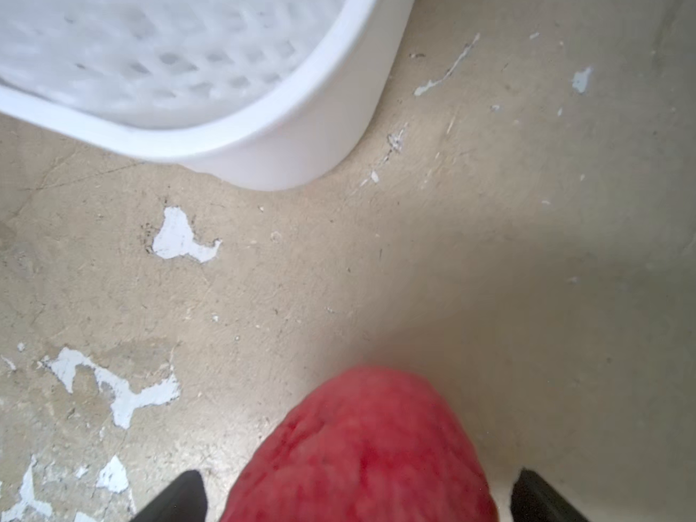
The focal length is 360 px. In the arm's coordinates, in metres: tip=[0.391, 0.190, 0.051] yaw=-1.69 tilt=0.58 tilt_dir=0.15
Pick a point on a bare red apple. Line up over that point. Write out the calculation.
Bare red apple: pixel (362, 512)
Spot straight below the gripper: (358, 493)
Gap right in the image ≈ 0.005 m
Gap up in the image ≈ 0.008 m, after correcting for the viewing angle (in raw pixels, the point is below the landing spot)
Image right, in the arm's axes = (cos(yaw), sin(yaw)) = (cos(-1.69), sin(-1.69)) = (-0.119, -0.993)
Image up, in the arm's axes = (-sin(yaw), cos(yaw)) = (0.993, -0.119)
Move = gap right * image right + gap up * image up = 0.005 * (-0.119, -0.993) + 0.008 * (0.993, -0.119) = (0.007, -0.006) m
Target = tip + move = (0.391, 0.190) + (0.007, -0.006) = (0.398, 0.184) m
Distance to move = sqrt(0.007^2 + (-0.006)^2) = 0.009 m
Lined up before the move (within 0.02 m)? 0.009 < 0.02, so yes
